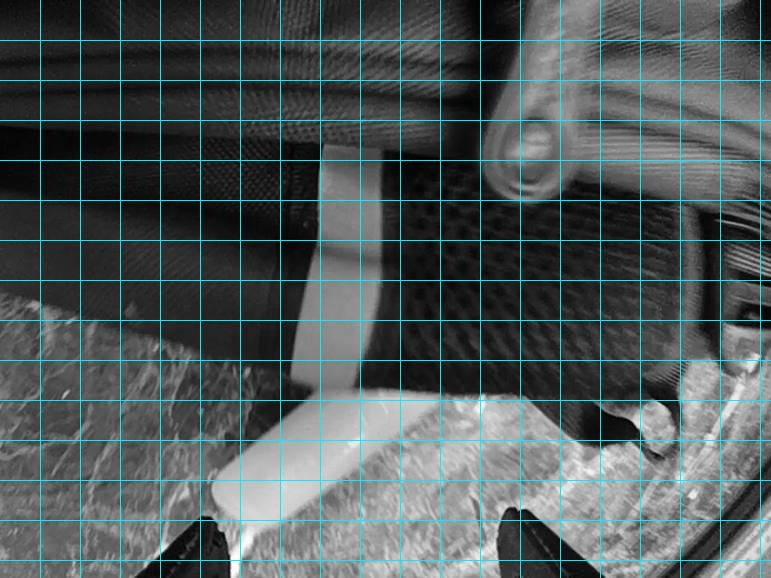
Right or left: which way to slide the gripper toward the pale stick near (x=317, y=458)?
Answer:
left
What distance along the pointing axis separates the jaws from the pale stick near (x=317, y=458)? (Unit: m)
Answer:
0.022
